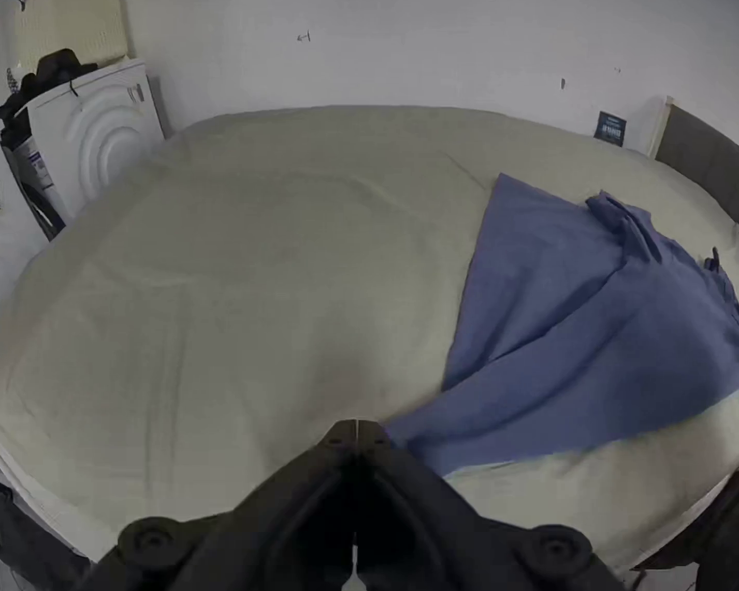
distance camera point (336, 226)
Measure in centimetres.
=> Maybe 33.3 centimetres.
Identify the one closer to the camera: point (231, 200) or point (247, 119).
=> The closer one is point (231, 200).
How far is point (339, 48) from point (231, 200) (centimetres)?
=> Roughly 83.1 centimetres.
